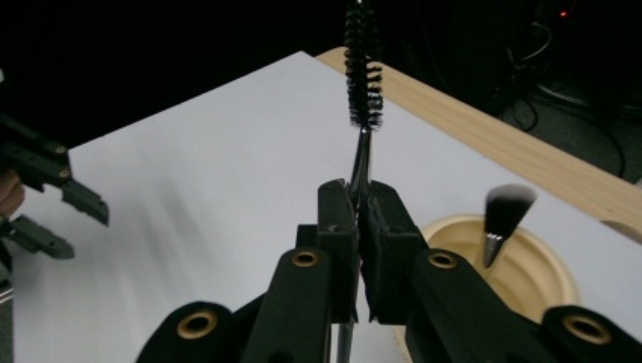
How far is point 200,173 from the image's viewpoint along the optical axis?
43.0 centimetres

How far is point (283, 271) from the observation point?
65 millimetres

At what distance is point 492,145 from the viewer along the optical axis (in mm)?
433

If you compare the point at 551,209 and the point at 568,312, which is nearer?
the point at 568,312

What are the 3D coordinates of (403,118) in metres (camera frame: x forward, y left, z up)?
(0.457, -0.115, 0.087)

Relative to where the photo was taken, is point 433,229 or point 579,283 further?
point 579,283

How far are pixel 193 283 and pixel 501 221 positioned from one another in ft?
0.905

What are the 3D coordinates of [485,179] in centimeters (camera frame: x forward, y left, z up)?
(36.6, -18.4, 0.3)

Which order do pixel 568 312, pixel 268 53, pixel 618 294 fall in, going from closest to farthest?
1. pixel 568 312
2. pixel 618 294
3. pixel 268 53

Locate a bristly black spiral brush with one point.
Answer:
[362,68]

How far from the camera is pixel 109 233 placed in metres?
0.378

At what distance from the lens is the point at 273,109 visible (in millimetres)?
509

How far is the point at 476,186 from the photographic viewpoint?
361mm

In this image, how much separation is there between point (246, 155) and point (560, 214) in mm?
366

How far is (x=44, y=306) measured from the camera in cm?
32.4

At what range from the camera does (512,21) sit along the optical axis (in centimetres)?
120.4

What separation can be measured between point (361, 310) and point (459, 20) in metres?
1.339

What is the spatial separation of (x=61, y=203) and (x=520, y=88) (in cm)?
165.9
